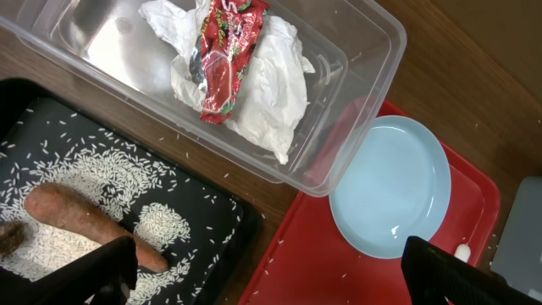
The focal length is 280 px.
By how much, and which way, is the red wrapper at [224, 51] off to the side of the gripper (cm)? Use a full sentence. The left/right gap between the gripper fingers and the red wrapper at [224, 51] measures 4.7 centimetres left.
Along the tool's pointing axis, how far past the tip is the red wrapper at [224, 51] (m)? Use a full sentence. The forward distance from the fingertips along the gripper's pointing direction to the red wrapper at [224, 51] is 0.223 metres.
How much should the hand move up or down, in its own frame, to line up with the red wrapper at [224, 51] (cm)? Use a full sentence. The up/down offset of the red wrapper at [224, 51] from the tool axis, in the gripper's own frame, is 4.3 centimetres up.
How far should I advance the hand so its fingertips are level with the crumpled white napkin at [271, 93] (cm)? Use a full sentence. Moving straight along its axis, the tool tip reaches the level of the crumpled white napkin at [271, 93] after 22.9 centimetres.
